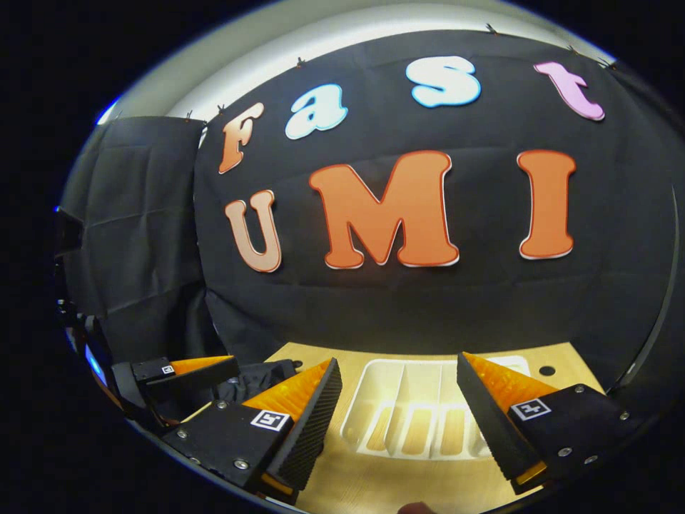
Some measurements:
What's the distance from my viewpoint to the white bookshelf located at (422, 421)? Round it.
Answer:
About 38 centimetres
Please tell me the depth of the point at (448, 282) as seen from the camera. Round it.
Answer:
About 53 centimetres
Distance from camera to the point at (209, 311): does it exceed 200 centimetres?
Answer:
Nope
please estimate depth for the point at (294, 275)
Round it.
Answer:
About 74 centimetres
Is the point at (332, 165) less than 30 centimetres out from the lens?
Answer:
Nope
